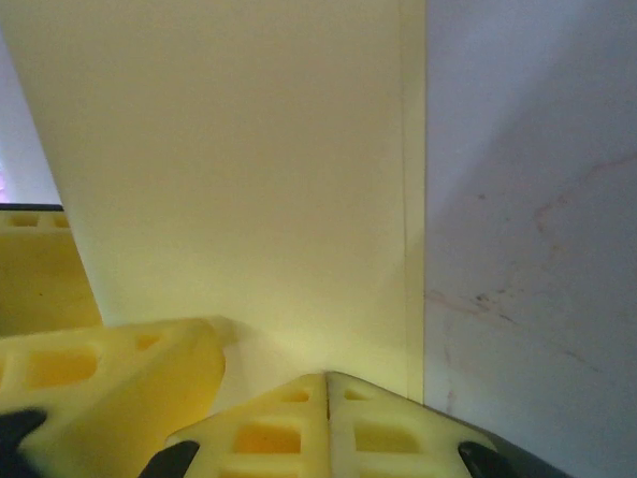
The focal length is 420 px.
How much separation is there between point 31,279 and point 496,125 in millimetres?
128

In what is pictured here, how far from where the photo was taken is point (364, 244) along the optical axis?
7.0cm

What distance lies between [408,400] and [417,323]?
0.68 inches

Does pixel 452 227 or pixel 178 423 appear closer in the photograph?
pixel 452 227

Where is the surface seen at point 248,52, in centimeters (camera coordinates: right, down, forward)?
(-1.1, -3.0, 6.9)

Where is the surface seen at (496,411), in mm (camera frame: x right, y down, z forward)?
(27, 27, 64)

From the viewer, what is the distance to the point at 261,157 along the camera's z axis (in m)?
0.076

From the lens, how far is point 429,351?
0.069m

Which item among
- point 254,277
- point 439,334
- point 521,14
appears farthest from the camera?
point 254,277

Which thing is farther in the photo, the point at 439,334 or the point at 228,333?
the point at 228,333

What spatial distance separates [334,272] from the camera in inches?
3.03

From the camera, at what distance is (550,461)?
0.196ft

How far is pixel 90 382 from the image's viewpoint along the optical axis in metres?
0.067

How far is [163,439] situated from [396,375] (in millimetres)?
44

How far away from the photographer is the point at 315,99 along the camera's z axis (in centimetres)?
6.5

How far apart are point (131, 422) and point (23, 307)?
0.078m

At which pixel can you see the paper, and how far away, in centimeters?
[240,147], 7.7 centimeters

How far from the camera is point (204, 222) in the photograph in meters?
0.089
